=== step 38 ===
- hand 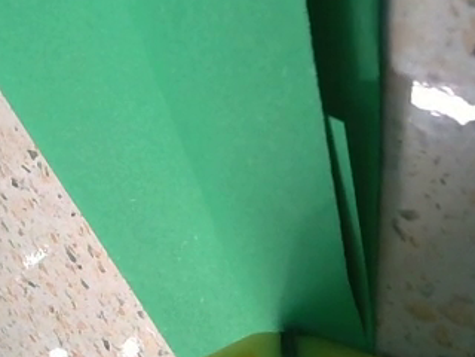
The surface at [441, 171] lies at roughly 6 centimeters from the camera.
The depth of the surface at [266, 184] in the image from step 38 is 8 centimeters.
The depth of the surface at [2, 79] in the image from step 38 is 12 centimeters.
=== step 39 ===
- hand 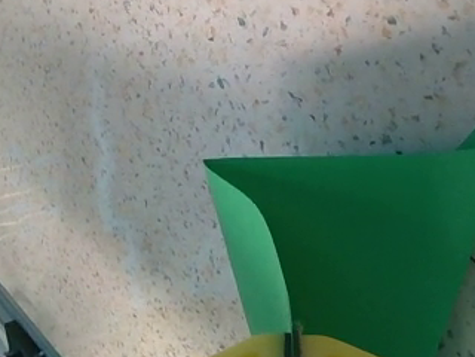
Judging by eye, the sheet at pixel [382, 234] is 13 centimeters from the camera.
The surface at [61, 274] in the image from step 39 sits 43 centimeters from the camera.
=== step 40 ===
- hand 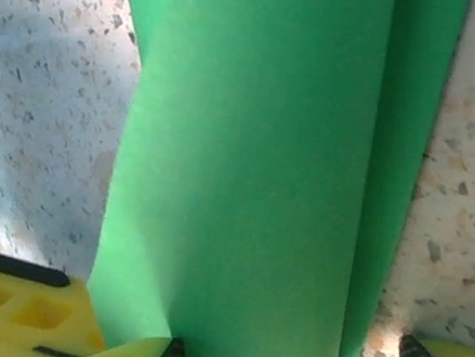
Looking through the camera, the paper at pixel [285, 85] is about 7 centimeters away.
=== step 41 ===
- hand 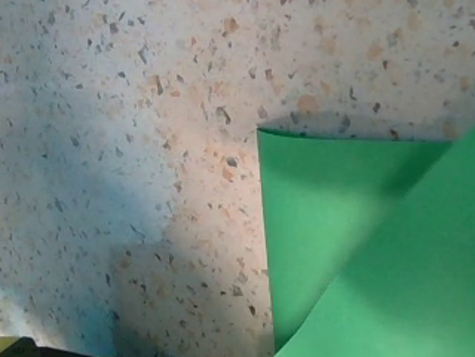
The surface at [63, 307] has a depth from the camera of 21 centimeters.
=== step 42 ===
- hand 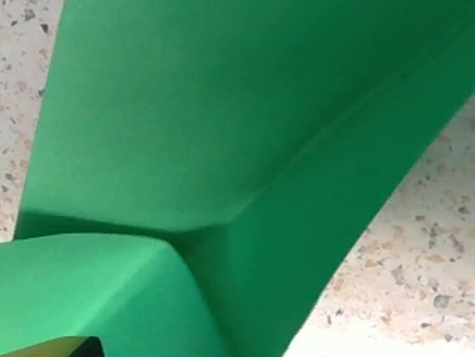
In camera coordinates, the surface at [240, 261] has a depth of 13 centimeters.
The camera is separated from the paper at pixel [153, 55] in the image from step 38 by 8 centimeters.
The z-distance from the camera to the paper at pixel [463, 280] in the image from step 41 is 9 centimeters.
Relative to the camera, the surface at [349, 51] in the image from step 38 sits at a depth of 6 centimeters.
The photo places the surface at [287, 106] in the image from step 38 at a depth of 7 centimeters.
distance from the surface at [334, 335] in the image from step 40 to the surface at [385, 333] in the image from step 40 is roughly 1 centimeter
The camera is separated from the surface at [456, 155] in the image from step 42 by 12 centimeters.
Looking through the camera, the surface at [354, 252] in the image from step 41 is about 11 centimeters away.
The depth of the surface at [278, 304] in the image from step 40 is 8 centimeters.
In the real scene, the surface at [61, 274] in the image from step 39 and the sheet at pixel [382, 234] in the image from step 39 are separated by 35 centimeters, point to point.
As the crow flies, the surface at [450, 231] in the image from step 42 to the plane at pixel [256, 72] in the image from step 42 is 6 centimeters.
